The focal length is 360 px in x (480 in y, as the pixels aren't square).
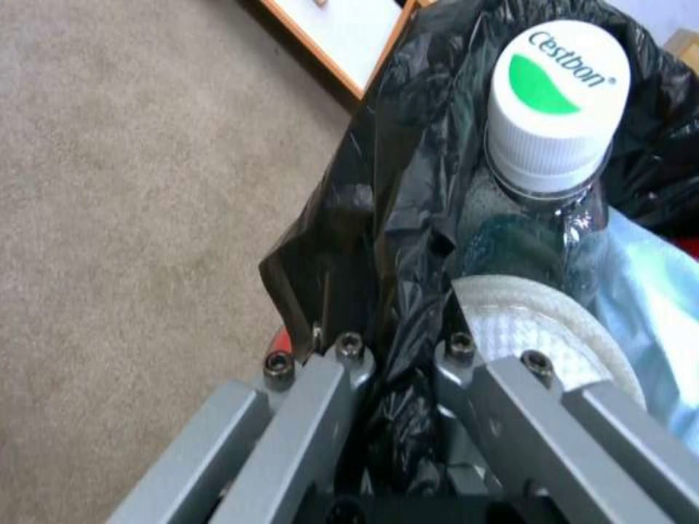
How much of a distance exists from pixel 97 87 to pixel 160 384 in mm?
493

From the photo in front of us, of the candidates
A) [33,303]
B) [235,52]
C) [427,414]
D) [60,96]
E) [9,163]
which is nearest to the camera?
[427,414]

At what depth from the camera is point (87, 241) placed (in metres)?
0.567

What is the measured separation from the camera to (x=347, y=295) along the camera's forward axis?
10.6 cm

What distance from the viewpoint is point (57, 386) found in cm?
46.5

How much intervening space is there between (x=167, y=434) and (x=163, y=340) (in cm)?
11.3

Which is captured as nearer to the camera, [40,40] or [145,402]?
[145,402]

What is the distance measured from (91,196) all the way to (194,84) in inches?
13.99

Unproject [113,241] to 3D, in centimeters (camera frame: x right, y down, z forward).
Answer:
(-39.6, -2.4, 59.0)

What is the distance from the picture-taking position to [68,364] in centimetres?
48.2

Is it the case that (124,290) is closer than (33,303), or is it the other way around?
(33,303)

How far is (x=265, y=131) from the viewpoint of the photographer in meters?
0.915

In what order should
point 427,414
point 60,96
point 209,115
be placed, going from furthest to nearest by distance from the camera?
point 209,115
point 60,96
point 427,414

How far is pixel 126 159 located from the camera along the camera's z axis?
0.672 meters

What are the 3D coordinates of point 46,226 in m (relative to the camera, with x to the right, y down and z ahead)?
(-0.471, -0.039, 0.547)

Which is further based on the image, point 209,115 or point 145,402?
point 209,115

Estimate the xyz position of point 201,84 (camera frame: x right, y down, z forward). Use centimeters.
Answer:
(-36.6, -32.4, 87.1)

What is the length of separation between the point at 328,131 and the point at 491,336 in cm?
101.2

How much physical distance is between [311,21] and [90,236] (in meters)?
0.641

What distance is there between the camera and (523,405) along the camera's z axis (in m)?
0.069

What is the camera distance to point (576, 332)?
3.90 inches

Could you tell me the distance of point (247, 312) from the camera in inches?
25.96
